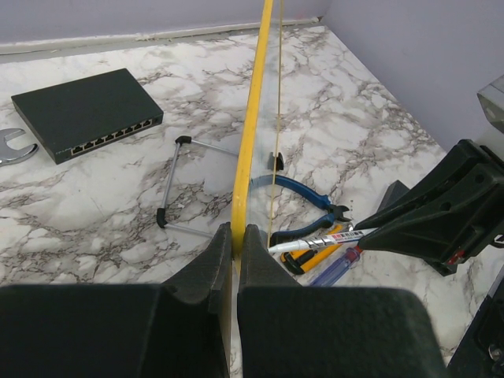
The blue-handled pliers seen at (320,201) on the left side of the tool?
No.
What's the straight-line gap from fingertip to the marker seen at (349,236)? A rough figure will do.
The fingertips are 172 millimeters from the marker seen at (349,236).
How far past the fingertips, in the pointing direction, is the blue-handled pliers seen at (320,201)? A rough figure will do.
Something like 226 millimeters.
